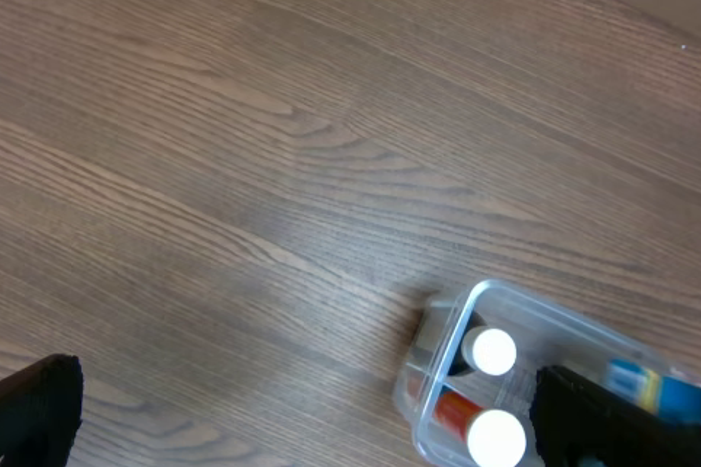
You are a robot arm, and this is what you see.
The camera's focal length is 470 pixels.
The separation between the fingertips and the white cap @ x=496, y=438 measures 233 mm.
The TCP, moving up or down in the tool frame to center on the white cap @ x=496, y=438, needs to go 166 mm down.
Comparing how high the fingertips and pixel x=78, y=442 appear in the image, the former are higher.
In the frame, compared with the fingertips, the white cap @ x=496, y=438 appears lower.
